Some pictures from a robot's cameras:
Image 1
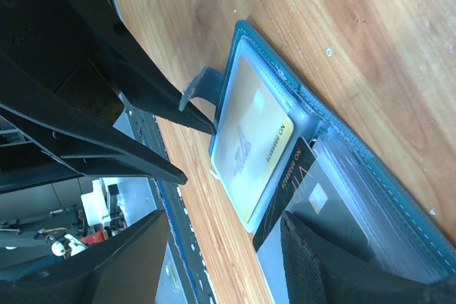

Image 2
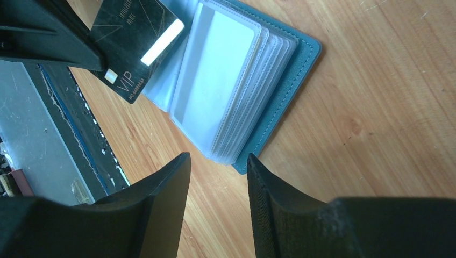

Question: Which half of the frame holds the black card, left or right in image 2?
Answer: left

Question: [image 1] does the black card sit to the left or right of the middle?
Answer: right

